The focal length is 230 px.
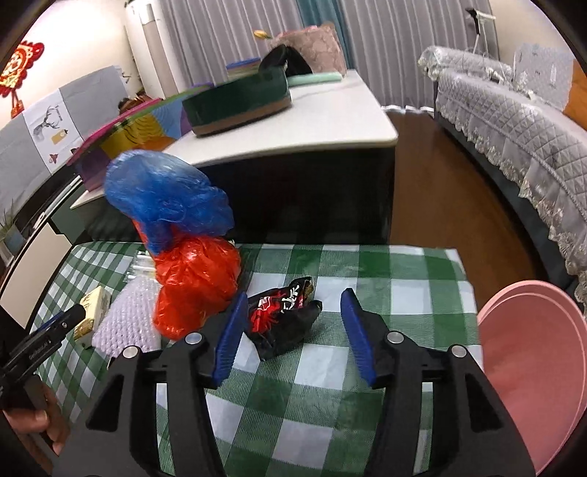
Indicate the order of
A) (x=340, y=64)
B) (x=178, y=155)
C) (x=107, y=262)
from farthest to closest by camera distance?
(x=340, y=64) > (x=107, y=262) > (x=178, y=155)

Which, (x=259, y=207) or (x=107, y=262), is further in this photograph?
(x=107, y=262)

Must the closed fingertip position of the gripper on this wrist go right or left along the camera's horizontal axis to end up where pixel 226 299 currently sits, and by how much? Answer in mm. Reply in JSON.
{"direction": "left", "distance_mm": 52}

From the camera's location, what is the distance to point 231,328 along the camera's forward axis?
8.7 cm

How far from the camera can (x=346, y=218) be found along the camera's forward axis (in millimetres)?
185

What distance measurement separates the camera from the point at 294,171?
0.533 feet

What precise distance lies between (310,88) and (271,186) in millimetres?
348

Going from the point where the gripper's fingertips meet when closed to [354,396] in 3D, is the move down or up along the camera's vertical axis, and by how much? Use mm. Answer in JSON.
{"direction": "down", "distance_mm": 61}

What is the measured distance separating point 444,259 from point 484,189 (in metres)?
0.845

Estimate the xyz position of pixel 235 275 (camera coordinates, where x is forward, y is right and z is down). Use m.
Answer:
(0.170, -0.045, 0.027)

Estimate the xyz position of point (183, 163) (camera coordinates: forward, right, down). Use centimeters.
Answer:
(12.6, -7.0, -4.9)

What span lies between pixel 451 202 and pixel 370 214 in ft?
2.333

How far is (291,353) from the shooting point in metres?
0.145

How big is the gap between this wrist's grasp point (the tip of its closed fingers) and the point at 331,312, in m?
0.045

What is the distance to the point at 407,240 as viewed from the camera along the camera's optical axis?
60.0 cm

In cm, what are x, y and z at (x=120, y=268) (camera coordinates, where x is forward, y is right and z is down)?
(26.1, -25.6, 4.1)

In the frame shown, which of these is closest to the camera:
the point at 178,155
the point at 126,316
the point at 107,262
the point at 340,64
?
the point at 126,316

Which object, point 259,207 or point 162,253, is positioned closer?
point 162,253

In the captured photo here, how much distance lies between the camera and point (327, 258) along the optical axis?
0.640 ft

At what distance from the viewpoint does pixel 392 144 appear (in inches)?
5.21

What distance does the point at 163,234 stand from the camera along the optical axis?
151mm

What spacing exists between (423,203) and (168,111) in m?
0.784

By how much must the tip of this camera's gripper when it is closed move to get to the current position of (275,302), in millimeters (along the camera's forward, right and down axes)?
(22, -13, 6)

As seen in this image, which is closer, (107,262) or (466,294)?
(466,294)

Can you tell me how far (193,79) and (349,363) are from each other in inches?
96.04

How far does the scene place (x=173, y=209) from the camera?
0.142 m

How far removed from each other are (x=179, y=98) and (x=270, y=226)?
0.286m
